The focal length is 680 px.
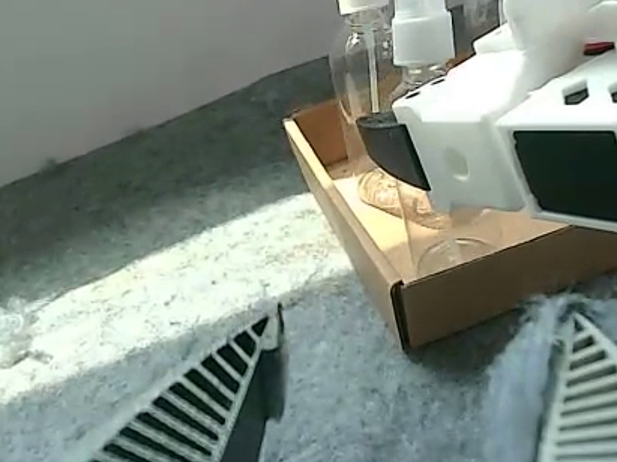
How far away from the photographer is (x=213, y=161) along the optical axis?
440 millimetres

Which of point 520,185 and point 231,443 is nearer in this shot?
point 231,443

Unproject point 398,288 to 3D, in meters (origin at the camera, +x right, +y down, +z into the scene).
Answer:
(0.036, 0.023, 0.268)

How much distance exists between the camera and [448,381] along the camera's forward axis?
0.279 metres

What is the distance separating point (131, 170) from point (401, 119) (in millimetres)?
276

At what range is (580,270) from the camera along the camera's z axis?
29.4 centimetres

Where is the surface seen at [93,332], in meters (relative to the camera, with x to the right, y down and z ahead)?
(-0.110, 0.052, 0.346)

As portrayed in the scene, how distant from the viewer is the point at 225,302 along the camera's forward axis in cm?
34.2

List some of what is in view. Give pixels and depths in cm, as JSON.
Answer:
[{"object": "pale wall", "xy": [47, 17], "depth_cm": 42.5}, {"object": "box wall", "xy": [529, 272], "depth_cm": 28.3}]

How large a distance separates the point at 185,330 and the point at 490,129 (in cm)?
19.4

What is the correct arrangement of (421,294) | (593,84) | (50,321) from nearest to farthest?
(593,84), (421,294), (50,321)

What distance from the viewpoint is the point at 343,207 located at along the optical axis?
0.310m

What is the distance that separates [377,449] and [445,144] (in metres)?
0.124

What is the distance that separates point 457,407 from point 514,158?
0.385 ft

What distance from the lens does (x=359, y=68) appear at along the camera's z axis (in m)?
0.321

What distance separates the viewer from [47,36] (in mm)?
431

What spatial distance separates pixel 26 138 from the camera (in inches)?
18.27

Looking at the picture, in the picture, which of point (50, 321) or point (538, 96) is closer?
point (538, 96)
